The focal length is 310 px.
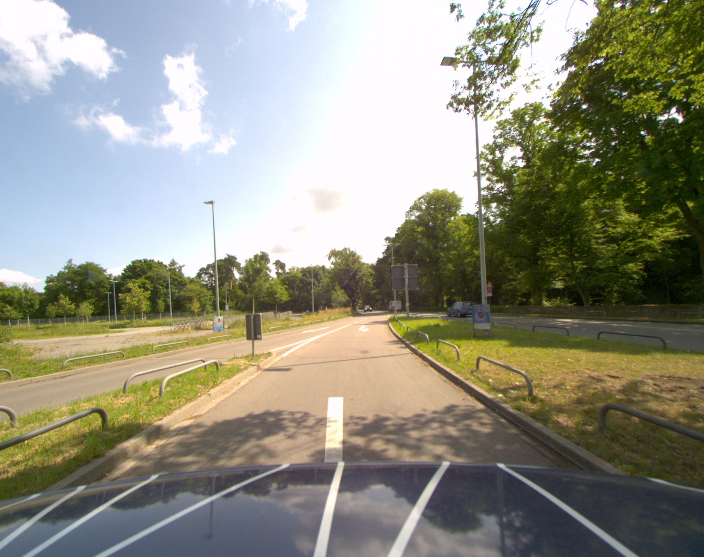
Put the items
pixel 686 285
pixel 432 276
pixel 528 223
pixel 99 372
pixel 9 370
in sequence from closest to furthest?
pixel 99 372 → pixel 9 370 → pixel 528 223 → pixel 686 285 → pixel 432 276

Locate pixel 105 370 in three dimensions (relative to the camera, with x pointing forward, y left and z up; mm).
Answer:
(9219, 7694, -2852)

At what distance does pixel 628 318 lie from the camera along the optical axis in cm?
1928

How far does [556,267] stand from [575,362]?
2475cm

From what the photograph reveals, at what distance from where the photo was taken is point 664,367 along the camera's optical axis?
611 centimetres

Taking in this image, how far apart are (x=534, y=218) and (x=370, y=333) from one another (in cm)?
1757

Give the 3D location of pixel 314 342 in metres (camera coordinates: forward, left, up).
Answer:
(14.27, 1.78, -2.99)

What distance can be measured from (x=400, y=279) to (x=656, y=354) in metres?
20.3

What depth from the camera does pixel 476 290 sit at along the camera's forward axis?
144ft

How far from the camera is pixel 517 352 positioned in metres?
8.50

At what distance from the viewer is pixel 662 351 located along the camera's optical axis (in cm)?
800

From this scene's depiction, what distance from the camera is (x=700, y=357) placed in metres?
7.59

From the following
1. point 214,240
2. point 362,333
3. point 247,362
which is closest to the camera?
point 247,362

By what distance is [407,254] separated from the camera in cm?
5799

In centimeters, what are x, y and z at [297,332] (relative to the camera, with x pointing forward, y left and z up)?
(2083, 372, -369)

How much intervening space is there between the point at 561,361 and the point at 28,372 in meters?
14.6

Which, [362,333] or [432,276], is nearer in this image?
[362,333]

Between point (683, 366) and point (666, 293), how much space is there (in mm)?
40706

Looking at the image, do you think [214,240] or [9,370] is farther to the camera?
[214,240]

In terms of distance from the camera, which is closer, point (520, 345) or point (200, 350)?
point (520, 345)

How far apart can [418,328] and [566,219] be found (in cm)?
1567

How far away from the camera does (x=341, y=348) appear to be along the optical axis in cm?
1182

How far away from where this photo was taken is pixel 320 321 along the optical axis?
32.2m
